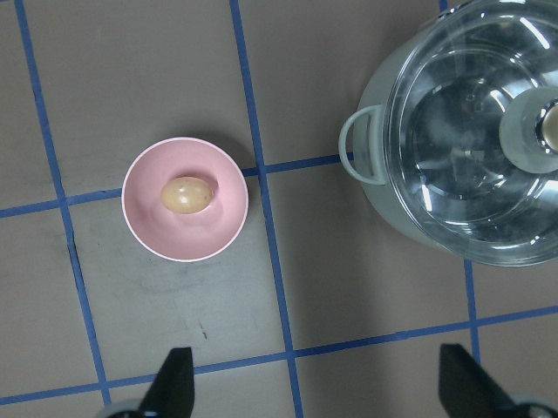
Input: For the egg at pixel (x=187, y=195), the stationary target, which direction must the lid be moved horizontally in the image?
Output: left
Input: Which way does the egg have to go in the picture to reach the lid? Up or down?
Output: up
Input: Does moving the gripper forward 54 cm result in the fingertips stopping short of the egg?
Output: No.
